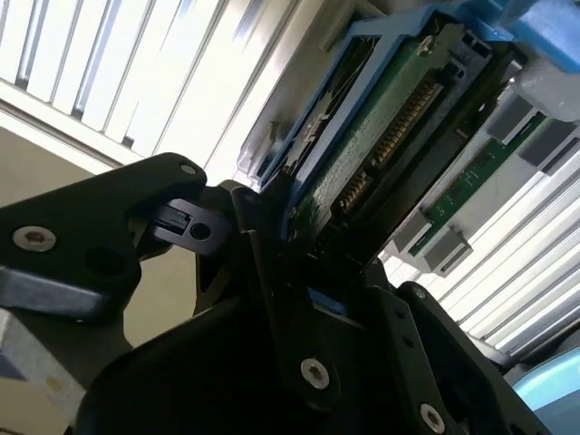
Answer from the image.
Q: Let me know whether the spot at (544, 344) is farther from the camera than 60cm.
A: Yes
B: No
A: B
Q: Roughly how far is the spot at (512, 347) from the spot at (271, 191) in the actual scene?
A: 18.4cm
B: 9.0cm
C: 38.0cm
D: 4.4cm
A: C
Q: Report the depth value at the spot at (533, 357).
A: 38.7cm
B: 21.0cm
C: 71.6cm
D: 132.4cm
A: A
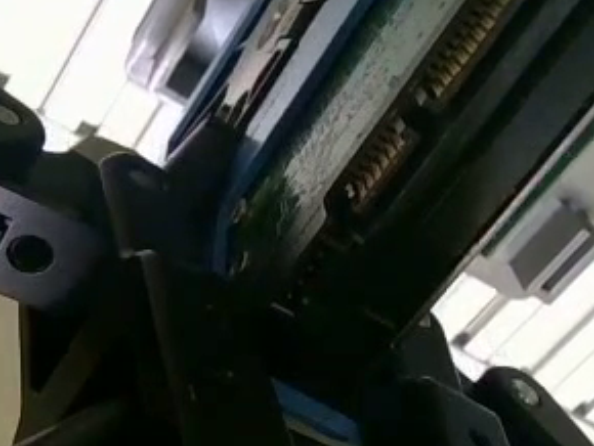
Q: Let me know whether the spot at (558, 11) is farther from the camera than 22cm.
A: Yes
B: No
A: B
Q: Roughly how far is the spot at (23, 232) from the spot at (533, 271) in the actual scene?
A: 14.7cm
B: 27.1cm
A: B
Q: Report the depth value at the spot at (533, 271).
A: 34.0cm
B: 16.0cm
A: A
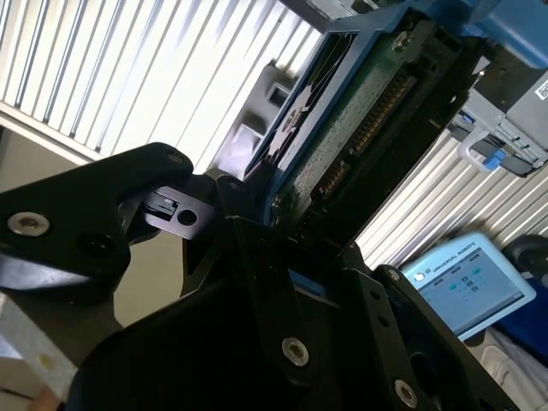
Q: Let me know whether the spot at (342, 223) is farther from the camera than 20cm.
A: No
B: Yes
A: A
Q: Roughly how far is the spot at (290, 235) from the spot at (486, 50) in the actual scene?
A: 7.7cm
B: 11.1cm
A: A
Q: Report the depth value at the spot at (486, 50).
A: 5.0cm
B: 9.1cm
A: B
